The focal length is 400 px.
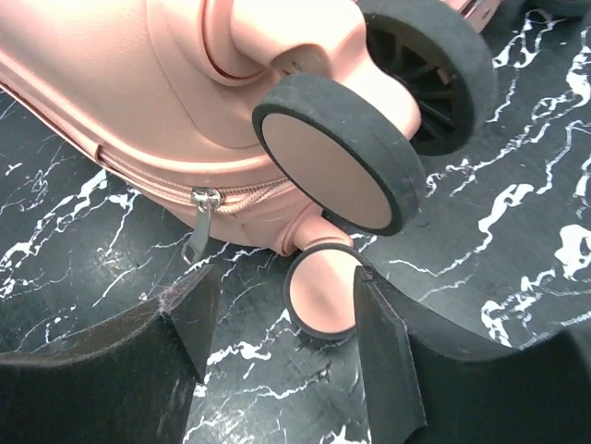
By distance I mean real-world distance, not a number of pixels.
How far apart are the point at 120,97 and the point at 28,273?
0.799ft

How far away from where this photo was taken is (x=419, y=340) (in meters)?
0.074

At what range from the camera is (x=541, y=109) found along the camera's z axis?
0.309m

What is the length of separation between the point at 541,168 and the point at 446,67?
0.238 meters

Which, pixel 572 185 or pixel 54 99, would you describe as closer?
pixel 54 99

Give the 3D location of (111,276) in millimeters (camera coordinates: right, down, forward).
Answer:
(-138, 41, 302)

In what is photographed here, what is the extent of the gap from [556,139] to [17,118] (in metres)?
0.467

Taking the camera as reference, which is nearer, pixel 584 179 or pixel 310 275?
pixel 310 275

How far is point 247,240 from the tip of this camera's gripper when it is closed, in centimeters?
9.8

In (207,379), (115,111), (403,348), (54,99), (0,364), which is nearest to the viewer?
(0,364)

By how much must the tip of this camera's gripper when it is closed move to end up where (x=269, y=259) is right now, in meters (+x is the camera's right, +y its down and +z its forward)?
(-0.014, 0.008, 0.141)

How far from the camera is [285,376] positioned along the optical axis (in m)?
0.258

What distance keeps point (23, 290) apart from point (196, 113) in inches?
10.21

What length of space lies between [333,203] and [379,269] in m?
0.164

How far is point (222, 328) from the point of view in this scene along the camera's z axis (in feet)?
0.904

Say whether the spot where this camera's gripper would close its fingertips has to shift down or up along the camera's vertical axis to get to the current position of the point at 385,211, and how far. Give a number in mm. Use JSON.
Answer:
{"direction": "up", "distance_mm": 22}

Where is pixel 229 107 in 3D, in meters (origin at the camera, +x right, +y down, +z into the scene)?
(-0.022, -0.037, 0.132)

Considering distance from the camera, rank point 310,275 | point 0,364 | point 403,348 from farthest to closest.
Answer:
point 310,275 → point 403,348 → point 0,364

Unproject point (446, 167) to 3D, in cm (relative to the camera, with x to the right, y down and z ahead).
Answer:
(11.4, -4.1, 30.0)

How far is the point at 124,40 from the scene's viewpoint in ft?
0.387

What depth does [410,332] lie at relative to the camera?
81 mm

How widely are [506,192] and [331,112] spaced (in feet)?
0.790

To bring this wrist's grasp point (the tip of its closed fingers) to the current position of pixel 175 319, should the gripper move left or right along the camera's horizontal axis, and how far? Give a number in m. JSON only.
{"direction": "left", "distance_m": 0.025}

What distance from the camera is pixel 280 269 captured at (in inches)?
11.28

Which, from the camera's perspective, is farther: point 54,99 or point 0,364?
point 54,99

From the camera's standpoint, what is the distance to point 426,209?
28.9cm

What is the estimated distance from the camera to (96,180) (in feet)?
1.110
